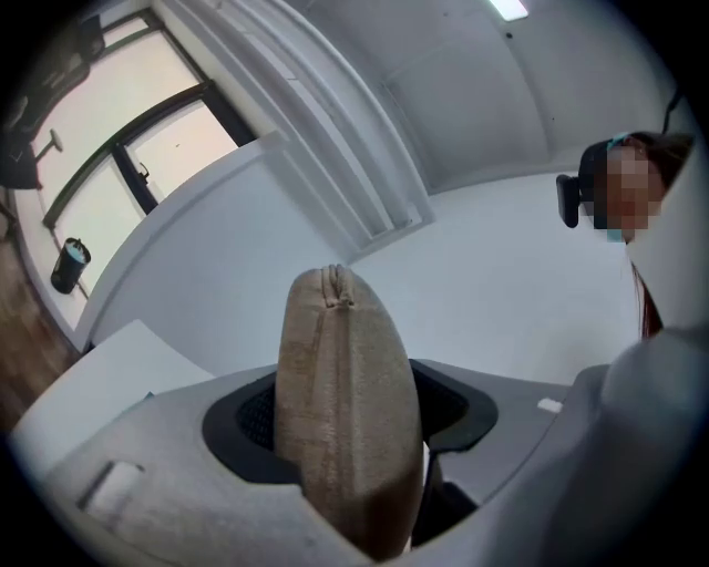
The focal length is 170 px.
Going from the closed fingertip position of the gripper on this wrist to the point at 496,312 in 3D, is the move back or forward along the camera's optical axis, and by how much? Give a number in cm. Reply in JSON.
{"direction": "forward", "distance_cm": 29.0}

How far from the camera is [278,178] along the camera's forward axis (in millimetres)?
883

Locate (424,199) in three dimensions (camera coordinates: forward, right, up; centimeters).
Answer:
(91.4, 42.7, 48.9)

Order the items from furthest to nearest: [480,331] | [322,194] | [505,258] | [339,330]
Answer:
[322,194] > [505,258] > [480,331] > [339,330]

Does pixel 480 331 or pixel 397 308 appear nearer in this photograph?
pixel 480 331

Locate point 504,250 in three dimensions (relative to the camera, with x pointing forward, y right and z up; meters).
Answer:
(0.523, 0.591, 0.117)

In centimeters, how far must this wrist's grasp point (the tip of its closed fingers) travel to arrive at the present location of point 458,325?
47.2

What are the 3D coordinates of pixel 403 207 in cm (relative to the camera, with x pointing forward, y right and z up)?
(108.5, 34.4, 50.7)

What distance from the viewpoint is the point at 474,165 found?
1410 millimetres

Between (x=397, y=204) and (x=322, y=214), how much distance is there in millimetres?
509

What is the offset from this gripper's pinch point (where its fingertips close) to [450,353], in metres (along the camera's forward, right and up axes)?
(0.297, 0.259, -0.152)

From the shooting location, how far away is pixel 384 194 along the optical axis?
1.03m

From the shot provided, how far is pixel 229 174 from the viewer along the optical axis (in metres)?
0.70

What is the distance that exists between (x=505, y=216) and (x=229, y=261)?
1441mm

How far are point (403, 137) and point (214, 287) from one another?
214.1 cm

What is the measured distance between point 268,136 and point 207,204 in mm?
563

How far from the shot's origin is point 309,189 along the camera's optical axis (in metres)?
1.01

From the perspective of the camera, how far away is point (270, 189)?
0.86 metres

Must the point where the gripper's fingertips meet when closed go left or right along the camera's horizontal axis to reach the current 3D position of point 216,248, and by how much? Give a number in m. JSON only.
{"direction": "left", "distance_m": 0.726}

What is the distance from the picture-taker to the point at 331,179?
43.26 inches

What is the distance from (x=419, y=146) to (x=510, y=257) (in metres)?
1.81

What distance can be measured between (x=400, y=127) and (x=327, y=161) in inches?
43.58

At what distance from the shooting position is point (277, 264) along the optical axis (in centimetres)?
92.7

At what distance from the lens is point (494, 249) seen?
559 mm

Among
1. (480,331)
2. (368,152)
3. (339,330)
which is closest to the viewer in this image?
(339,330)

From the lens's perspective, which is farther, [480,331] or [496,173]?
[496,173]

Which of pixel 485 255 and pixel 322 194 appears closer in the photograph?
pixel 485 255
